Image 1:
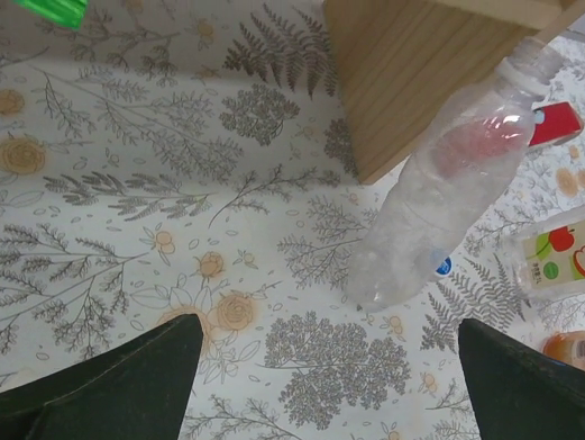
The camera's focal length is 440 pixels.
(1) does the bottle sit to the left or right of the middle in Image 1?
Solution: right
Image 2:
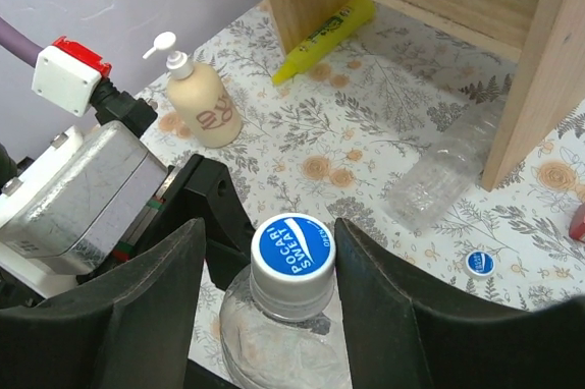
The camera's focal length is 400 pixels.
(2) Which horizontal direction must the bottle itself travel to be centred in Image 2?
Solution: right
